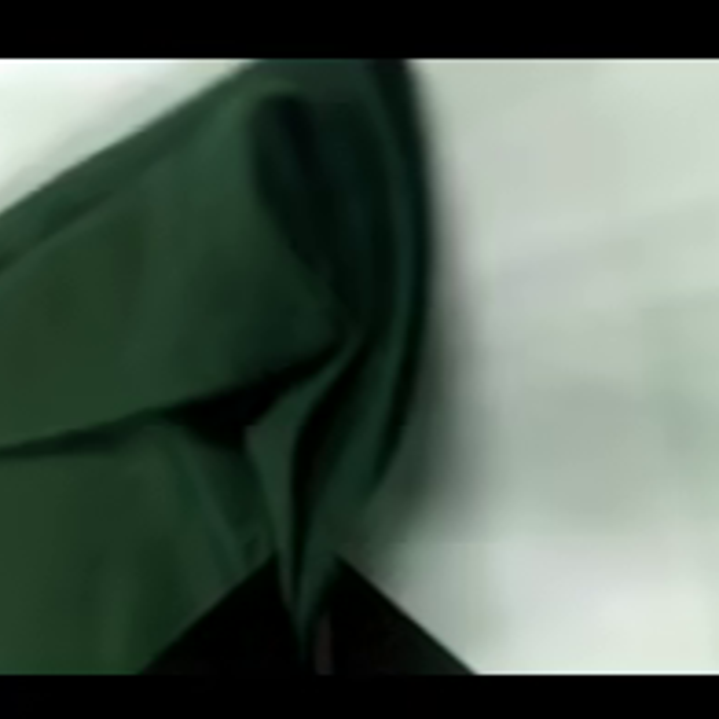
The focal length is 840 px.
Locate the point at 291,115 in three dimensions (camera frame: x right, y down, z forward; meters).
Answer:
(-0.014, -0.050, 0.176)

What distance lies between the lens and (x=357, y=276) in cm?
17.7

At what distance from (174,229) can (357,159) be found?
0.048m

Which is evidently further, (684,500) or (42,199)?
(42,199)

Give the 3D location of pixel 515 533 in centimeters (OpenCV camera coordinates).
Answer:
(3.2, 3.6, 17.5)

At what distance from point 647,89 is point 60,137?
150 millimetres

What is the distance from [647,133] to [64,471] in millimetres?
166

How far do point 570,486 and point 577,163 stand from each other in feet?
0.199

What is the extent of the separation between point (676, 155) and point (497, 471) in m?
0.068

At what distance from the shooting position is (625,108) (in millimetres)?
148

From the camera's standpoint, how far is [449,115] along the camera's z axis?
164 mm

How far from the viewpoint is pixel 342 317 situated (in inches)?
7.01

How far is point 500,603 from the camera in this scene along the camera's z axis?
180mm

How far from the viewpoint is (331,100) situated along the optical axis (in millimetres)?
174

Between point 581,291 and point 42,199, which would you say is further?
point 42,199

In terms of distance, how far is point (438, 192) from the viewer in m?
0.169

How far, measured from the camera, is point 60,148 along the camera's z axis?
0.225 m

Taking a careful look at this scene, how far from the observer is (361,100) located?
0.564 feet

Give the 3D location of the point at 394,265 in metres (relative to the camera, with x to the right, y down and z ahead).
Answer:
(0.007, -0.019, 0.175)

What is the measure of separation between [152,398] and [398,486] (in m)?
0.065

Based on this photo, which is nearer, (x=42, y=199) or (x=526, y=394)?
(x=526, y=394)
